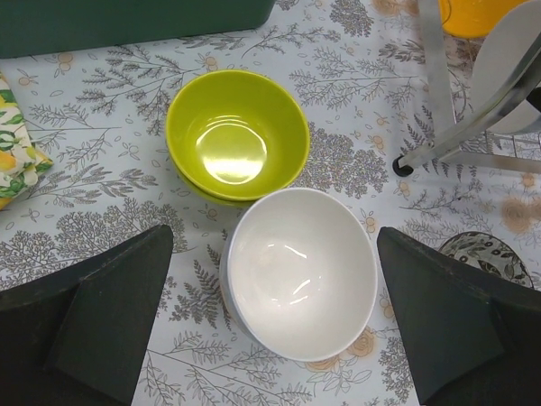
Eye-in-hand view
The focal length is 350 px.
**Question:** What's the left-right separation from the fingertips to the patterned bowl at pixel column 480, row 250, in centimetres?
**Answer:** 20.3 centimetres right.

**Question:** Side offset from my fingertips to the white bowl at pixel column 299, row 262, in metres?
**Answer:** 0.019 metres right.

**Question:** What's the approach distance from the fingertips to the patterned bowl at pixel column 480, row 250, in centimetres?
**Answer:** Approximately 9.9 centimetres.

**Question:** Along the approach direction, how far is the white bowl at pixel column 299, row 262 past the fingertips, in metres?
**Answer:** Approximately 0.058 metres.

